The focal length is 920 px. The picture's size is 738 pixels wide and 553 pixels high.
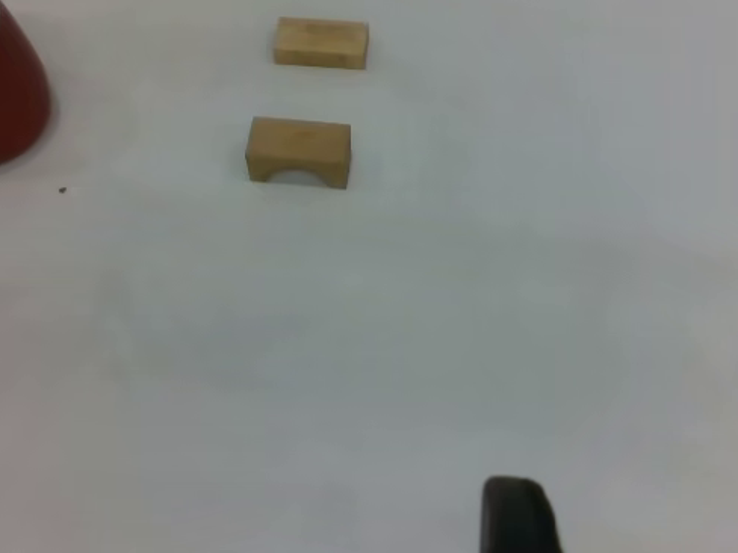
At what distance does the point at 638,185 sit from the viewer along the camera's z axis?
0.57 m

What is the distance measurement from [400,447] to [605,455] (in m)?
0.11

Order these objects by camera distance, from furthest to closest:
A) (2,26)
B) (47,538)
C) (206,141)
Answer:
(206,141) > (2,26) > (47,538)

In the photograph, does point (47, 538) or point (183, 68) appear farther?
point (183, 68)

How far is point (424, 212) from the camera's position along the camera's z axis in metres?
0.56

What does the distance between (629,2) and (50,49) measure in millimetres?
402

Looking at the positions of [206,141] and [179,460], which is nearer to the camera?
[179,460]

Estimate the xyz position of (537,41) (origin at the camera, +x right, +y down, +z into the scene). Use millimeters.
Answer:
(115, -161, 635)

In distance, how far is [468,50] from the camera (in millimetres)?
632

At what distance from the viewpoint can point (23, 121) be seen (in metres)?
0.57

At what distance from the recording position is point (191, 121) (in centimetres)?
60.1

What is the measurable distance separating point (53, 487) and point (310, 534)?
0.14 meters

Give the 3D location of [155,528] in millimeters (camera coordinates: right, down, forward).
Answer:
(-109, 128, 467)

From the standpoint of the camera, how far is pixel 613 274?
543 millimetres

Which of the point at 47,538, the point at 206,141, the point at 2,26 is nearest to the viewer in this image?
the point at 47,538

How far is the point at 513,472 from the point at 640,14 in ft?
1.14

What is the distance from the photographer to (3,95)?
545 mm

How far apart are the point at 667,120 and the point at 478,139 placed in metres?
0.12

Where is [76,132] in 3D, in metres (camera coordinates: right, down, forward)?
(-0.189, -0.093, 0.596)

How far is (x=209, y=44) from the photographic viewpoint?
634 mm

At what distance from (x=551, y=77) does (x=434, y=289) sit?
182 millimetres

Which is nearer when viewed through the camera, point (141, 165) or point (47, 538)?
point (47, 538)

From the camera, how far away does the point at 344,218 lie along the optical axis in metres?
0.56
